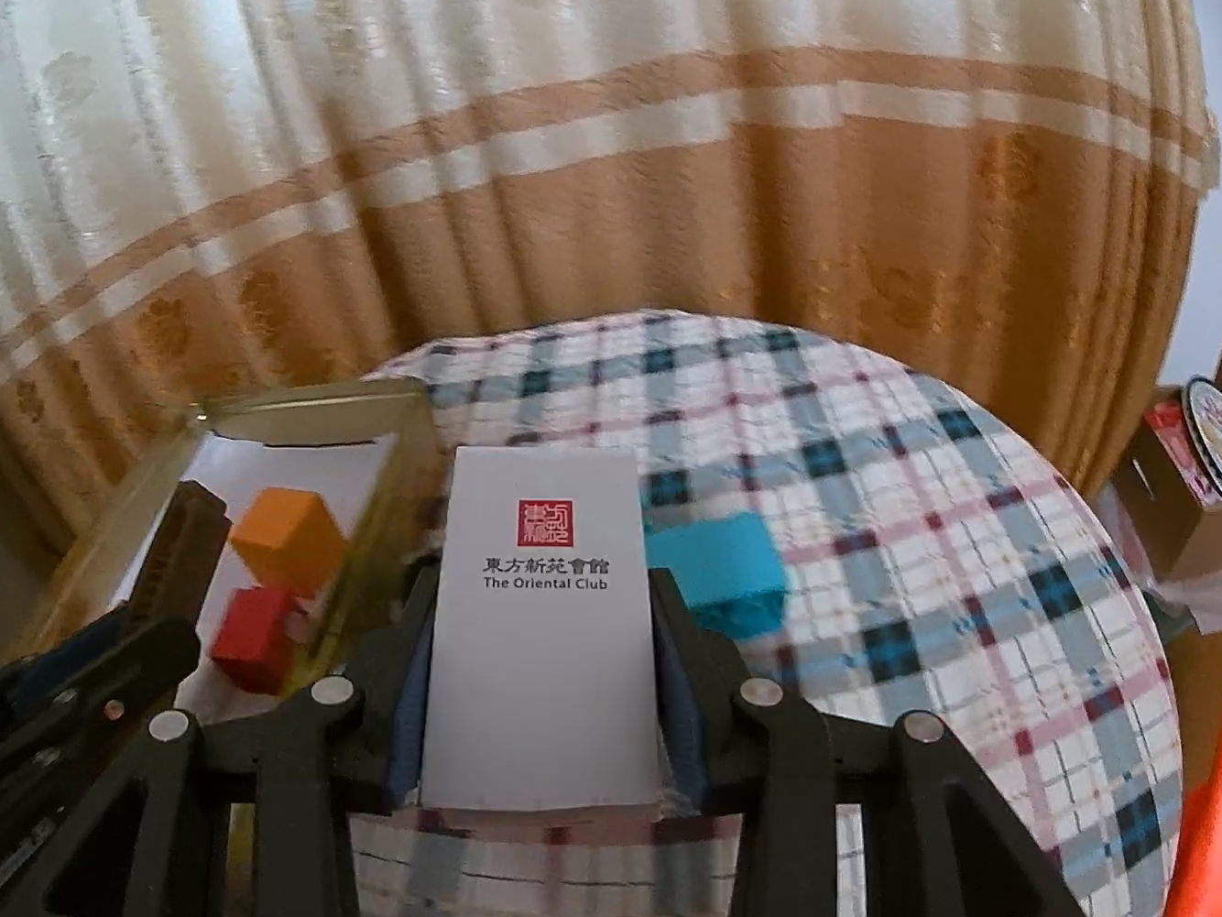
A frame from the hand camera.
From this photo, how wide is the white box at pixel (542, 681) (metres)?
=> 0.039 m
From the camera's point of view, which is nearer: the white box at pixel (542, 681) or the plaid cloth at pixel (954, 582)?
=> the white box
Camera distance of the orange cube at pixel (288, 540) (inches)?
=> 9.3 in
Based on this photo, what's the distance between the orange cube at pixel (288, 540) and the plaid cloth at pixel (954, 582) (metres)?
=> 0.289 m
